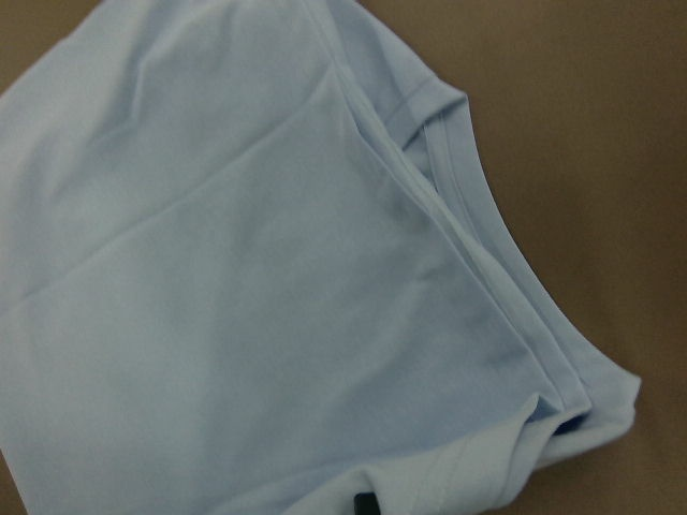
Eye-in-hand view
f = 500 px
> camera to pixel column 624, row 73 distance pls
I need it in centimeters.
24.3 centimeters
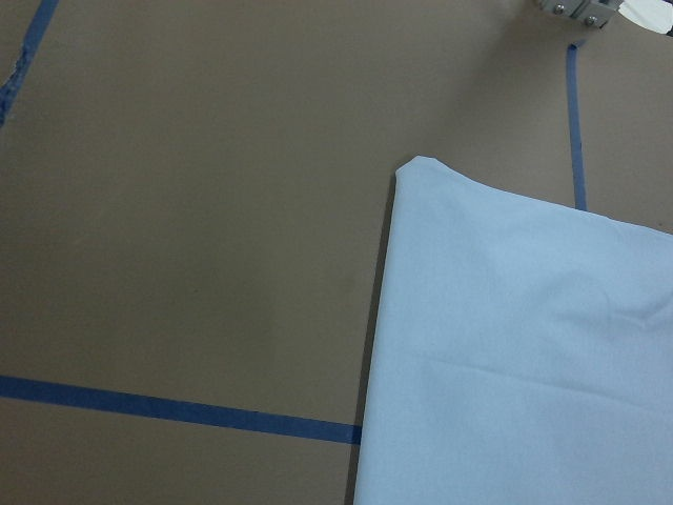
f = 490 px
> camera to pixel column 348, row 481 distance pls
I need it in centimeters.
26.2 centimeters
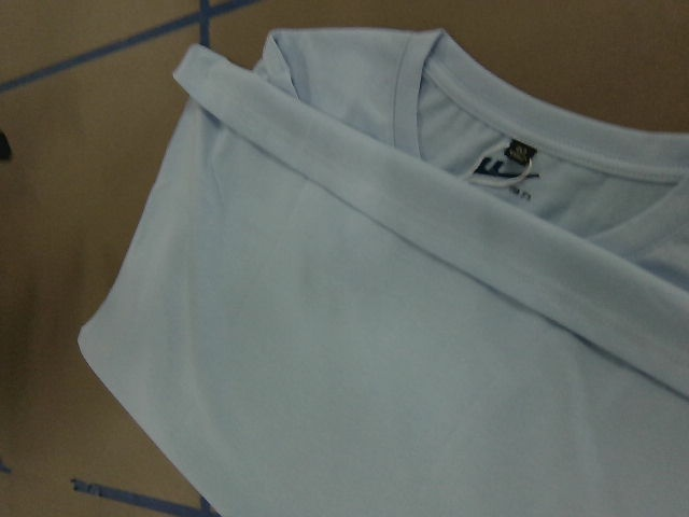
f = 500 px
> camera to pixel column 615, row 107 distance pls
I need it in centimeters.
24.3 centimeters
